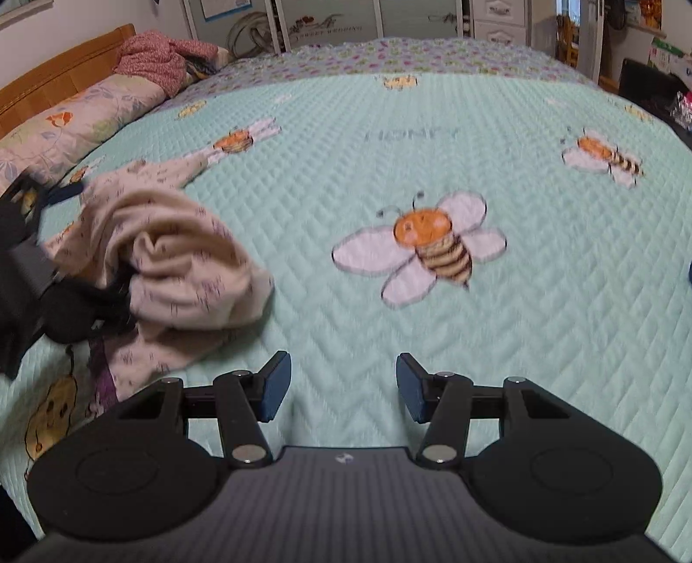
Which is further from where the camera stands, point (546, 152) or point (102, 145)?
point (102, 145)

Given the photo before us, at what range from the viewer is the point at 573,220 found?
238mm

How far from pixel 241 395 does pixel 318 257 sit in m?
0.165

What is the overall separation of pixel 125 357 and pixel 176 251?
0.094 m

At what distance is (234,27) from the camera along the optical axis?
1.747 m

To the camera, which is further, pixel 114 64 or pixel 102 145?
pixel 114 64

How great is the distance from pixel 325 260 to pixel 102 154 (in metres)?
0.879

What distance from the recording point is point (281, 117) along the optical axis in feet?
1.668

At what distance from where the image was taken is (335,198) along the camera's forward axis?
0.292 m

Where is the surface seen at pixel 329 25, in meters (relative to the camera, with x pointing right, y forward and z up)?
(-0.116, 1.701, 1.741)

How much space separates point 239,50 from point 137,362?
257.1cm

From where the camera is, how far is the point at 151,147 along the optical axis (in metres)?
0.576

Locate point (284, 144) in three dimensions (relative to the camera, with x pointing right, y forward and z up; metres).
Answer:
(-0.084, 0.409, 0.186)

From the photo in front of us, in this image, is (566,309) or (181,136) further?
(181,136)

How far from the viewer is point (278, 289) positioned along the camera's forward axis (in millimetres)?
224

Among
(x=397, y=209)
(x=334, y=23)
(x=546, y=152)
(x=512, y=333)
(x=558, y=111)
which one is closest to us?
(x=512, y=333)

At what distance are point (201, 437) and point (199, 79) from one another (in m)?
1.523

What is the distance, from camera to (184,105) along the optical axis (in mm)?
784

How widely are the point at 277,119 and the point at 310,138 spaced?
0.474ft

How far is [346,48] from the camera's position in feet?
3.381

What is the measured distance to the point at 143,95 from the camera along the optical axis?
892 mm

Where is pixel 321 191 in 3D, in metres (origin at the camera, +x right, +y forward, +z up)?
(-0.024, 0.305, 0.087)

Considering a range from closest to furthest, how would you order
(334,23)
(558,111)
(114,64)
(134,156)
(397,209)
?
(397,209) → (558,111) → (134,156) → (114,64) → (334,23)
